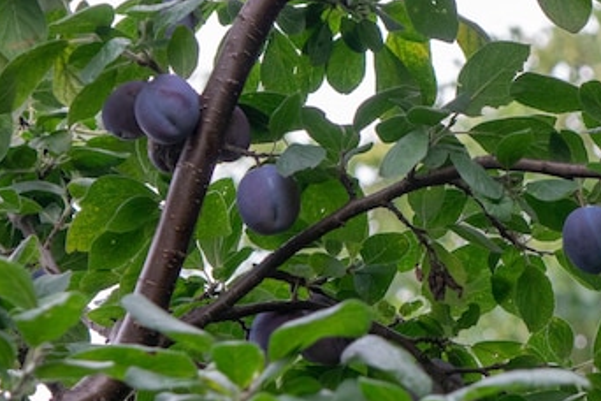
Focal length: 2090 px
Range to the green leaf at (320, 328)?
Estimated at 1129 mm.
